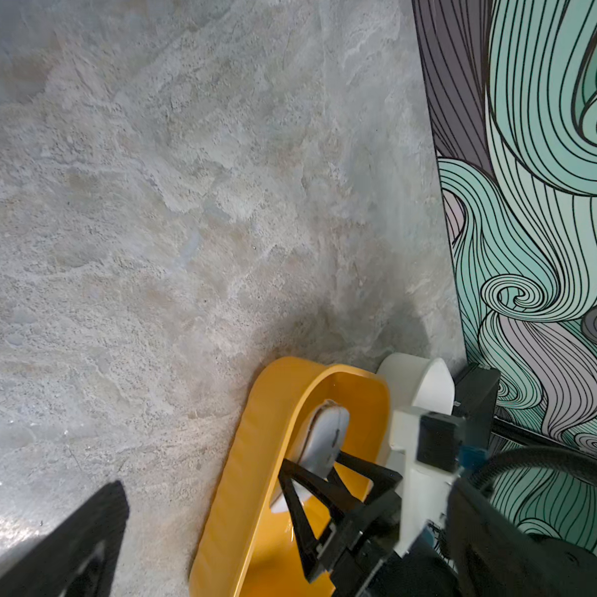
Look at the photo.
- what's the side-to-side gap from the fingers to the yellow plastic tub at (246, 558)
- 0.028 metres left, approximately.
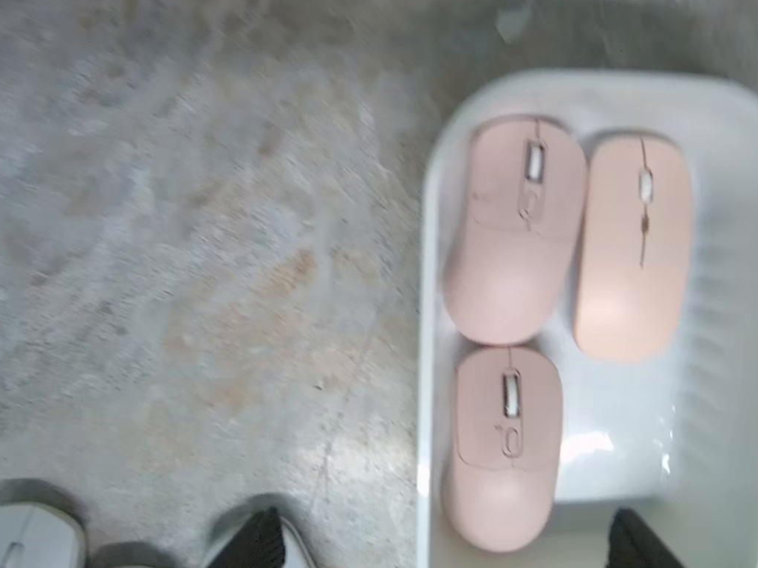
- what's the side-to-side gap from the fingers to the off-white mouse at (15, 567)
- 0.214 metres left, approximately.
